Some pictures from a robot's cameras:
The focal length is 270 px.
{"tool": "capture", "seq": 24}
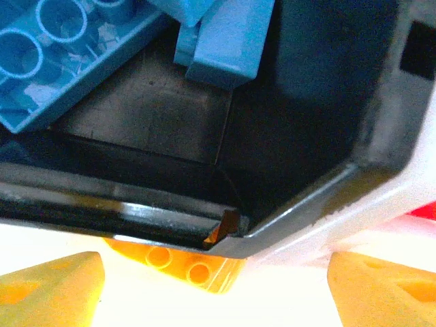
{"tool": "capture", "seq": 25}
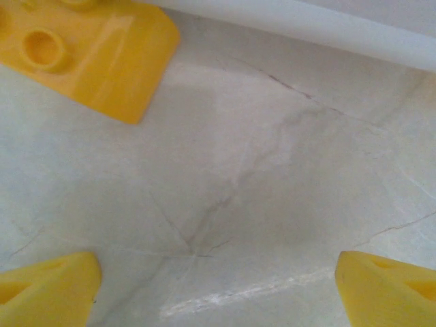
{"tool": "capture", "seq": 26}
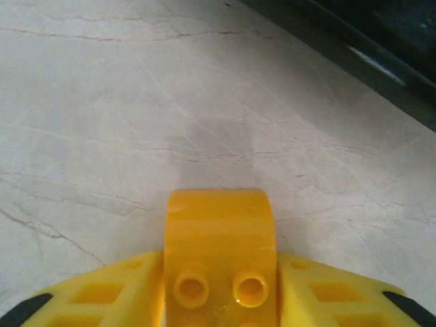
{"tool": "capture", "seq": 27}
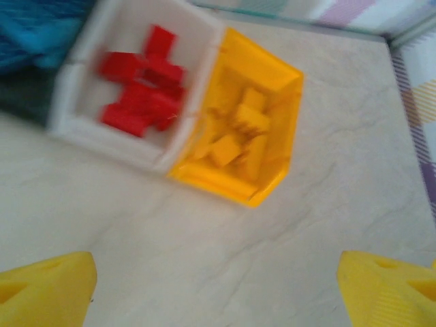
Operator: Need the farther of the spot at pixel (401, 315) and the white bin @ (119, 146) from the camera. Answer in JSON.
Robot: {"estimate": "white bin @ (119, 146)"}
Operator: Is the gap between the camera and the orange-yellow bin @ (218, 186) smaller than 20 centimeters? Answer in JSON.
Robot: {"estimate": false}
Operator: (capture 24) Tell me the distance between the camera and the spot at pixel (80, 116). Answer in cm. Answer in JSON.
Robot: {"estimate_cm": 10.4}
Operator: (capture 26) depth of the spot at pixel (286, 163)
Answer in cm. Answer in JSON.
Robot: {"estimate_cm": 9.1}
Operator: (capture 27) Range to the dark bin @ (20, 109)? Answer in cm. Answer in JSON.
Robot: {"estimate_cm": 27.7}
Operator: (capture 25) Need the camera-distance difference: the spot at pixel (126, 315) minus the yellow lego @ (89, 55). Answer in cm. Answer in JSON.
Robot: {"estimate_cm": 3.0}
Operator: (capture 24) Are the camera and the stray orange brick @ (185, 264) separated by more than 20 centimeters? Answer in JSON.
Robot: {"estimate": false}
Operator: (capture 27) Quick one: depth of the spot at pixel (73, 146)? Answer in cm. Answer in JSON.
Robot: {"estimate_cm": 29.2}
